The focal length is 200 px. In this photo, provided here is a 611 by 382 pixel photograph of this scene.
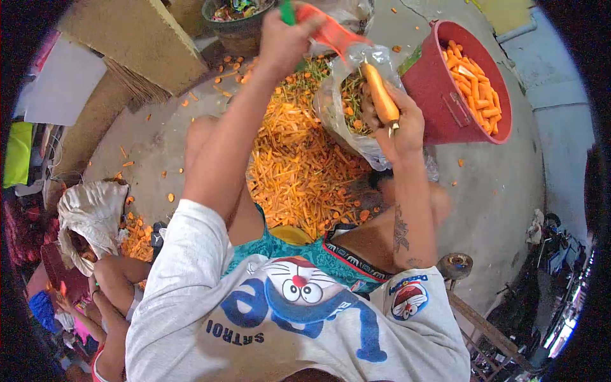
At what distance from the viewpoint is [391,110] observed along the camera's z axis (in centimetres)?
22.8

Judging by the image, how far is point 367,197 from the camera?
887 mm

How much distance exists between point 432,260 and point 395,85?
1.578ft

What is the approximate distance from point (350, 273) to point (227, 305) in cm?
30.7

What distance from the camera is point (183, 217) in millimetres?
231

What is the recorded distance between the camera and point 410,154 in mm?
241

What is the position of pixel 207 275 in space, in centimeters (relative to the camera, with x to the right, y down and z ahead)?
(-11.1, 9.5, 19.5)

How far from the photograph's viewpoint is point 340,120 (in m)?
0.531

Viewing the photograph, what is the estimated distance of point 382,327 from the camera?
203 millimetres

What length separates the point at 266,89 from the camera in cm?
23.1

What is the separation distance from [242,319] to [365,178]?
2.644 feet

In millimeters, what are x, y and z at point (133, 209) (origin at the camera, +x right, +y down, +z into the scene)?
(-974, 90, 808)

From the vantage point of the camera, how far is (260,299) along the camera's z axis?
0.222 meters

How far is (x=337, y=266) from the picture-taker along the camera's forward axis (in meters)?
0.438

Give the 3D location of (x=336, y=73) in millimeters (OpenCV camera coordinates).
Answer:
(101, -363, 502)

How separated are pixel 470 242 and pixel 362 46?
1.466 m

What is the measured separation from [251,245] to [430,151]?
40.66 inches
